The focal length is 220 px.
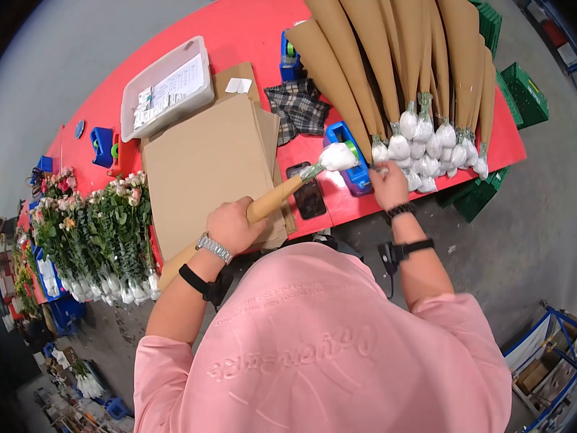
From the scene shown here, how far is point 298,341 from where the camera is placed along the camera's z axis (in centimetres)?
22.7

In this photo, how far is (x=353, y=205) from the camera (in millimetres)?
650

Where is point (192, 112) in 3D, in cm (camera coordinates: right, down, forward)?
(-33.8, -36.7, 67.0)

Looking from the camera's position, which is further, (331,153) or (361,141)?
(361,141)

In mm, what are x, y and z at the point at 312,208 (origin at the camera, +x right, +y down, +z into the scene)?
(71, -24, 654)

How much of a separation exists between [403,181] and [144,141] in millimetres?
928

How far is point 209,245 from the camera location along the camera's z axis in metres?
0.368

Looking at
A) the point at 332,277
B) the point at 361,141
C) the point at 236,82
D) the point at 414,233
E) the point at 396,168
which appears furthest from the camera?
the point at 236,82

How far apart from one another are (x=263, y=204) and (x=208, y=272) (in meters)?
0.160

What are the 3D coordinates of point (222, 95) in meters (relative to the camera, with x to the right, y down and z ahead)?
(-0.230, -0.421, 0.666)

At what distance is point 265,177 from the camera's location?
0.575m

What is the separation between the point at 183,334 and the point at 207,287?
97mm

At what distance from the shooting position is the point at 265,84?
2.192 feet

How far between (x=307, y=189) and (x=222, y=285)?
0.377 m

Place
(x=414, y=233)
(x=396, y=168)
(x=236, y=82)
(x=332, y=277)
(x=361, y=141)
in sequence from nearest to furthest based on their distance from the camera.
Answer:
(x=332, y=277)
(x=414, y=233)
(x=396, y=168)
(x=361, y=141)
(x=236, y=82)

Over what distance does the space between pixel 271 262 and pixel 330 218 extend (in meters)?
0.303

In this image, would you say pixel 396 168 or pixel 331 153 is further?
pixel 396 168

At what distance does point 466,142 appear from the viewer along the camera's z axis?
473mm

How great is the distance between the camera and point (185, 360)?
0.843ft

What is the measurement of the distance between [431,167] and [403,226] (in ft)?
0.846

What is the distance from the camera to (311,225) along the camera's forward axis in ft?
2.172

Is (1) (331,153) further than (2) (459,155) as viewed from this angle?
No

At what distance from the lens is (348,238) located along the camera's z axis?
4.642 feet
